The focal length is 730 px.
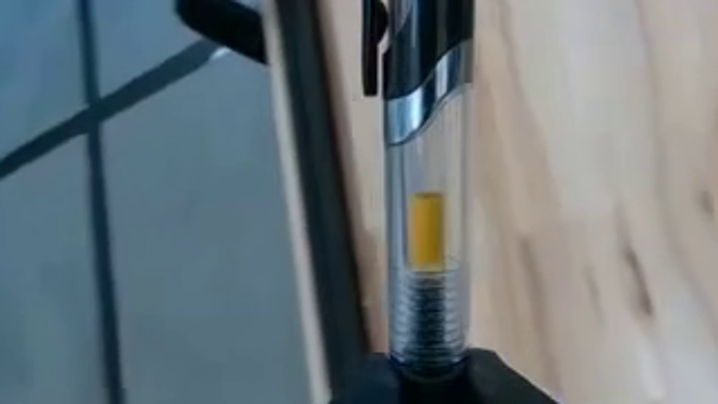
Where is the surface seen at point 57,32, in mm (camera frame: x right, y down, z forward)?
(-953, -531, 2339)

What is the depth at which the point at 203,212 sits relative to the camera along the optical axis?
1789 millimetres

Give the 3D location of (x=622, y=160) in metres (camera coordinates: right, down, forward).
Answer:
(0.119, -0.018, 0.329)

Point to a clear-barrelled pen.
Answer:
[416, 142]

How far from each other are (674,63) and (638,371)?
135 mm

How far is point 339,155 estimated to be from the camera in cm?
42.7

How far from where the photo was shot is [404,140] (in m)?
0.091

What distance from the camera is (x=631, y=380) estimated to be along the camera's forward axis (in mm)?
310

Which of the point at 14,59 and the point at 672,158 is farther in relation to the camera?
the point at 14,59

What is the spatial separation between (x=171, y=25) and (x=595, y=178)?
71.15 inches

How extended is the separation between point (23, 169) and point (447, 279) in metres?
2.516

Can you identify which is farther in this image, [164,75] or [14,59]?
[14,59]

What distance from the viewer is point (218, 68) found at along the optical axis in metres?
1.829

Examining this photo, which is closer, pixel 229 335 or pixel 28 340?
pixel 229 335

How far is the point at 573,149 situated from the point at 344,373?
0.165m

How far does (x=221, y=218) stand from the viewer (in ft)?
5.721

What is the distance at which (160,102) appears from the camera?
1.956 m

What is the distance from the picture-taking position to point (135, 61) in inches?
81.03
